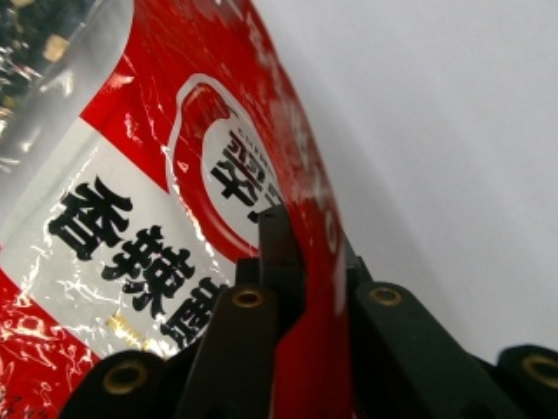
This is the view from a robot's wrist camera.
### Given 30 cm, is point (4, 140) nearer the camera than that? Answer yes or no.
Yes

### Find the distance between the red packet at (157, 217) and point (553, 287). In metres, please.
0.16 m

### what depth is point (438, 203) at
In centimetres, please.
16 cm

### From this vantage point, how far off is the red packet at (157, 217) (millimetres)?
121 mm

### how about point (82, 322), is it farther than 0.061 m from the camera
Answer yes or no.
Yes

